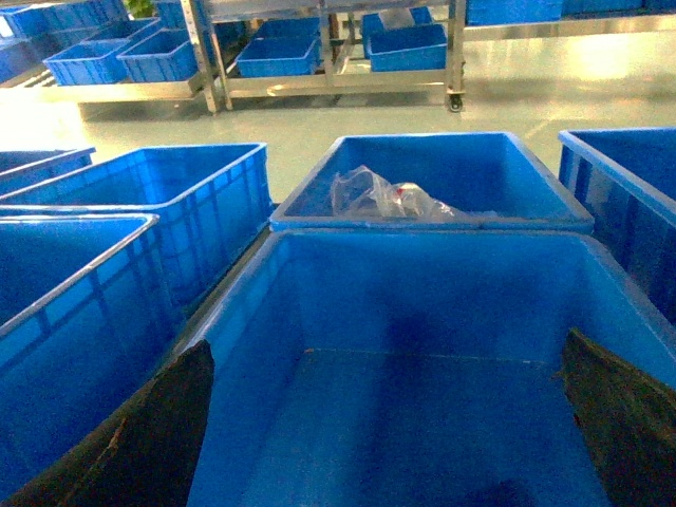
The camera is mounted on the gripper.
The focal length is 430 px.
Q: Suppose you drive the end effector forward by 410mm. Would you still come up short of the rectangular blue plastic bin at [90, 322]? (Y/N)
A: N
Q: How far to the side of the end effector does the rectangular blue plastic bin at [90, 322] lie? Use mm. Number only. Count left as positive.
A: 255
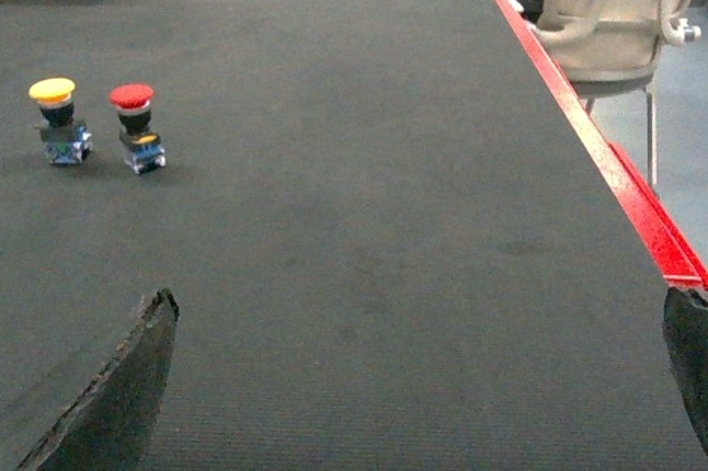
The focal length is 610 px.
Q: Suppose you drive the end effector forward by 700mm. Would you still come up short of the red edge strip at [681, 267]? (Y/N)
A: N
Q: How far to the side of the end effector does the red edge strip at [681, 267] lie? Use mm. Number only. Count left as positive.
A: -234
